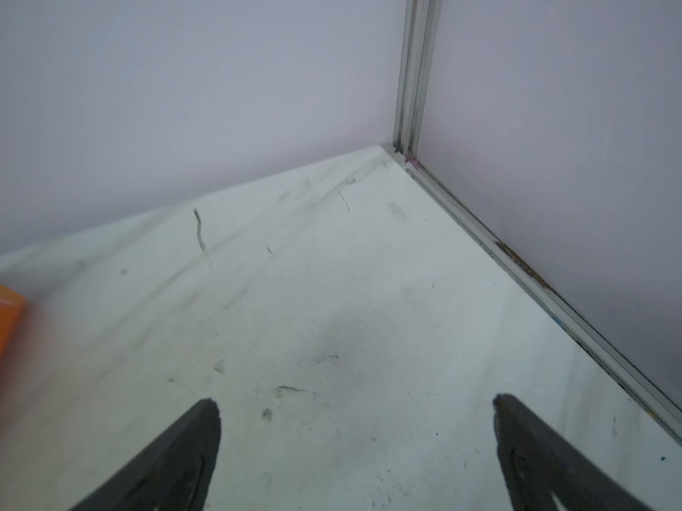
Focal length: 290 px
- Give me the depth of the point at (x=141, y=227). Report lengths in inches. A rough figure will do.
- Roughly 14 in
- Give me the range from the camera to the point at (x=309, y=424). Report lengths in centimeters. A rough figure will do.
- Roughly 22 cm
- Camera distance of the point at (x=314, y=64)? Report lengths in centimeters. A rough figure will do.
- Roughly 35 cm
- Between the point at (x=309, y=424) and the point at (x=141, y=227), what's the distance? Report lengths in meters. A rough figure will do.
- Roughly 0.29 m
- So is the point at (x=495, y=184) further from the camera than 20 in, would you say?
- No
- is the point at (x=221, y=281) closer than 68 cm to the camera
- Yes
